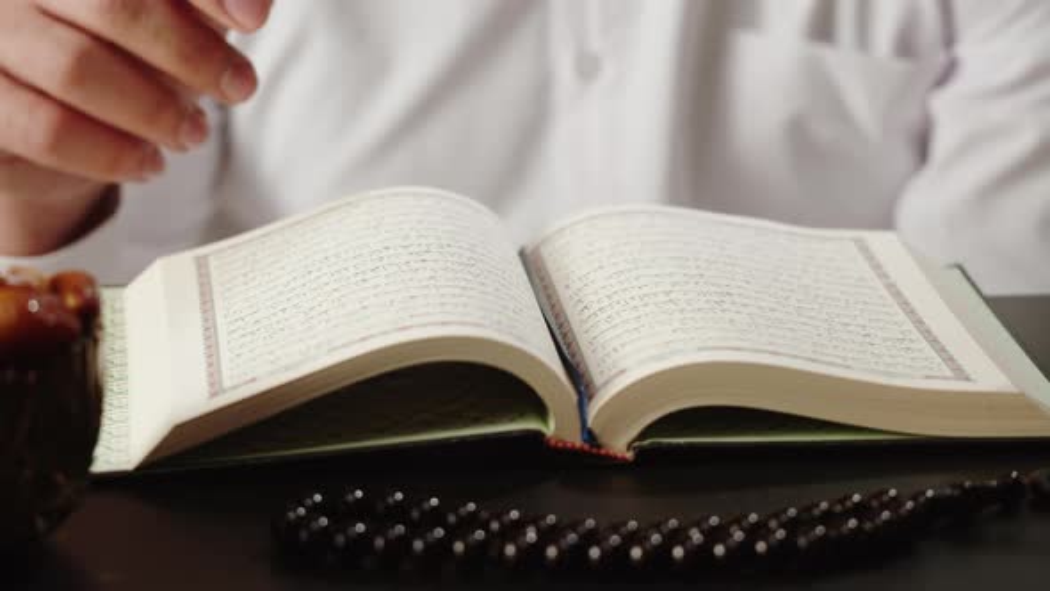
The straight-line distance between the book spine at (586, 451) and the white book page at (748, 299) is 8.4 cm.
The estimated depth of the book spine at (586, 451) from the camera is 61.6 cm.
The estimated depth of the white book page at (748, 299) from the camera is 65.0 cm.
